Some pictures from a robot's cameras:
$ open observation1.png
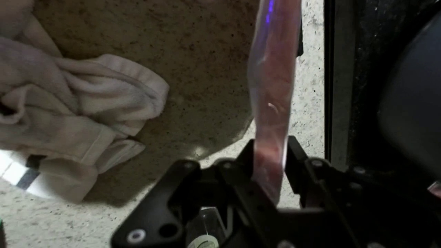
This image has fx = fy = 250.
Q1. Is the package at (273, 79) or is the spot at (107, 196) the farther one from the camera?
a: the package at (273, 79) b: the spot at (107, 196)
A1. b

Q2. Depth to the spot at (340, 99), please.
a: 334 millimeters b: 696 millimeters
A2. a

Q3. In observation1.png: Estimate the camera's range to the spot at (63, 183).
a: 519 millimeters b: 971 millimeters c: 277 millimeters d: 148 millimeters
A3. c

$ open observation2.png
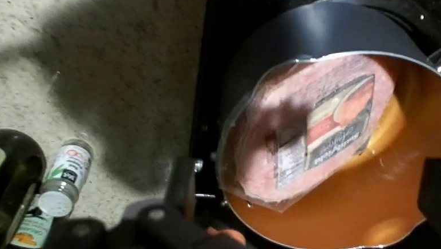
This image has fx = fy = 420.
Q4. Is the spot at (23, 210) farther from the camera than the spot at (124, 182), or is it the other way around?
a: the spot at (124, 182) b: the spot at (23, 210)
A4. a

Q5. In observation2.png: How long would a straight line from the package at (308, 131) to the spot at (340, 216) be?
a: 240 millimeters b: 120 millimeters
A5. b

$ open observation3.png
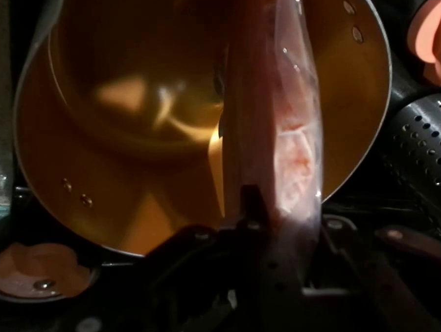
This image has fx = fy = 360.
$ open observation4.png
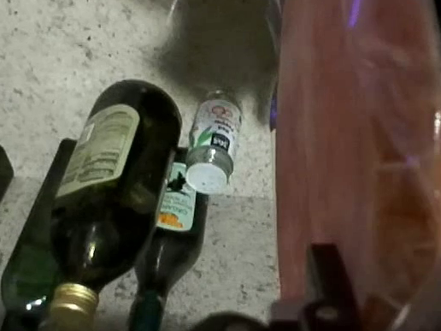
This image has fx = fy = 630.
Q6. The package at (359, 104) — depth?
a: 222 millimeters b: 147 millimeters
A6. b

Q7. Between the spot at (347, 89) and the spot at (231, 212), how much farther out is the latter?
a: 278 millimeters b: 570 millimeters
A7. b

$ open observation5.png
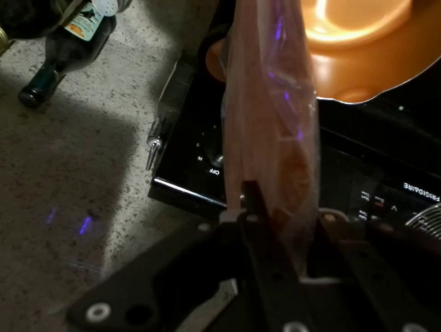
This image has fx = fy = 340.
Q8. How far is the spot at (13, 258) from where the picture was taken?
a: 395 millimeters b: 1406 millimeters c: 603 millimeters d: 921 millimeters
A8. a

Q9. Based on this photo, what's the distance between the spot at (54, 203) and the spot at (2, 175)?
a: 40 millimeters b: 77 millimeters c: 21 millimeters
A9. b

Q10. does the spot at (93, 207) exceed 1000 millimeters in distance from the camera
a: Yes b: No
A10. b

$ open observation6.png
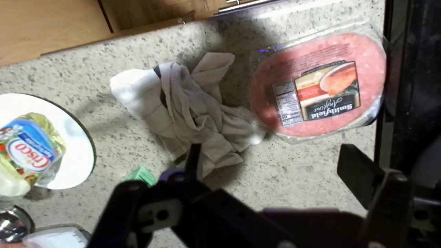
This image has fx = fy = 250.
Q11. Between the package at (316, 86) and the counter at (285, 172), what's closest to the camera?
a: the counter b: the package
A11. b

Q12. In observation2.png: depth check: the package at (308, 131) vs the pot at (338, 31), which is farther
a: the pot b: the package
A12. b

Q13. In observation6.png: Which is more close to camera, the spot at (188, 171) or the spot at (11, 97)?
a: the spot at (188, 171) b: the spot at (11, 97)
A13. a

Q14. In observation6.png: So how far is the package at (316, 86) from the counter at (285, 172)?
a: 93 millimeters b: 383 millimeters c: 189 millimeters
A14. c

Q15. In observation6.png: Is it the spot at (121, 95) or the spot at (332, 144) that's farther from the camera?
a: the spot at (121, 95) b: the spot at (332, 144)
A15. b

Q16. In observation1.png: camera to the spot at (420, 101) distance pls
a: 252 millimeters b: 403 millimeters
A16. a

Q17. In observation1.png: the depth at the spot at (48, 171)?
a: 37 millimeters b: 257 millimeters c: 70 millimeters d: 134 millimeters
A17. b

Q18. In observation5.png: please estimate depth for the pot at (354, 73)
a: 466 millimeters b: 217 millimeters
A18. a

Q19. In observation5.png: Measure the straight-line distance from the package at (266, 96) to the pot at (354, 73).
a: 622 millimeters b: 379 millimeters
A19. b

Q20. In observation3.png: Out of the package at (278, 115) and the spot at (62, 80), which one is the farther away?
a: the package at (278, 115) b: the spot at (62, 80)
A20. b

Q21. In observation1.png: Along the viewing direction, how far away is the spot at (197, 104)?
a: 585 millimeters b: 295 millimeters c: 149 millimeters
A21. b

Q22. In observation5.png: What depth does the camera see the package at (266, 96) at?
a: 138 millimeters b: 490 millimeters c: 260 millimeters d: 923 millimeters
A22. a

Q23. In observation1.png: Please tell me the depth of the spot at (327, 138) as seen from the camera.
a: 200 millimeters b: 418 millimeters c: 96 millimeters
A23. b

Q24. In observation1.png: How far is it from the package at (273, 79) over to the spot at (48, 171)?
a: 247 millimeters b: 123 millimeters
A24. a

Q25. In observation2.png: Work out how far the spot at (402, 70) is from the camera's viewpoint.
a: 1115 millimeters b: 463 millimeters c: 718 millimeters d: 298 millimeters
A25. b

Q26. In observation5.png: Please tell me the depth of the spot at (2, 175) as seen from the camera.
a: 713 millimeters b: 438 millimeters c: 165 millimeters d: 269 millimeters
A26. b

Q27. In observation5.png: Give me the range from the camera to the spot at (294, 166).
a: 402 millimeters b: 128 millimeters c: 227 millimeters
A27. b

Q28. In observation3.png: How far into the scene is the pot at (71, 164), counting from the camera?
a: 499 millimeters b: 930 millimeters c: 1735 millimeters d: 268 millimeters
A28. d

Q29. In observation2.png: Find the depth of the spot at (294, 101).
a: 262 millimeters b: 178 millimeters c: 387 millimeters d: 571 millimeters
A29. c

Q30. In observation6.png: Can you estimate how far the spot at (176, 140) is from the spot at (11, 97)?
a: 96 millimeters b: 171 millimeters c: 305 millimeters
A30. c

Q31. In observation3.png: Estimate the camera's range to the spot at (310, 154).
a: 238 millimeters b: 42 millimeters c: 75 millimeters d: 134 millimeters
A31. d

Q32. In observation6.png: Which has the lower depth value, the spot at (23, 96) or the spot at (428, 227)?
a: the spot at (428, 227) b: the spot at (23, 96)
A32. a

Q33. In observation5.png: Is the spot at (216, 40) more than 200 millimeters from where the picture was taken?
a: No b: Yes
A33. b

